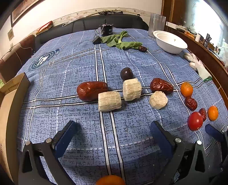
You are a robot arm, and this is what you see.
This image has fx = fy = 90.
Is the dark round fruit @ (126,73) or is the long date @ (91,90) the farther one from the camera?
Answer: dark round fruit
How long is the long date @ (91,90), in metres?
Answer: 0.048
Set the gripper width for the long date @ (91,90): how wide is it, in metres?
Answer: 0.029
